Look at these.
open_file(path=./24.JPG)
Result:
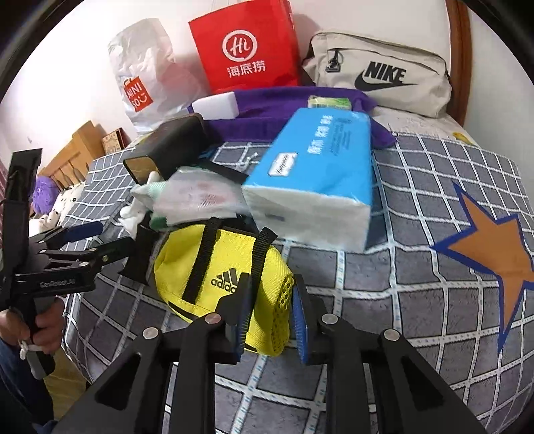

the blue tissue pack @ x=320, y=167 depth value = 5 in
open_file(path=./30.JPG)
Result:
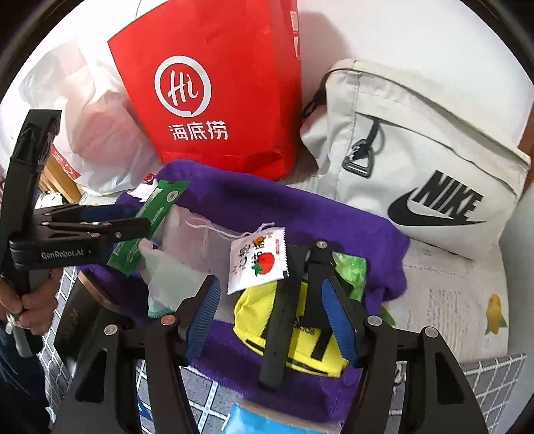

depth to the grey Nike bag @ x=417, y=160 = 6 in
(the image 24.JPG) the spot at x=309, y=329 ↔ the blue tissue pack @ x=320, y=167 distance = 4 in
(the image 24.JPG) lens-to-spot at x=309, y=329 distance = 3 in
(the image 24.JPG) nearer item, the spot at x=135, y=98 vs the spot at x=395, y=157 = the spot at x=395, y=157
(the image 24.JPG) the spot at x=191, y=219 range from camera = 6 in
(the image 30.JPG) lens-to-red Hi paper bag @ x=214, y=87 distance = 7 in
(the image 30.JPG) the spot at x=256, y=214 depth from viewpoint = 10 in
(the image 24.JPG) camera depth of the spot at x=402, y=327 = 4 in
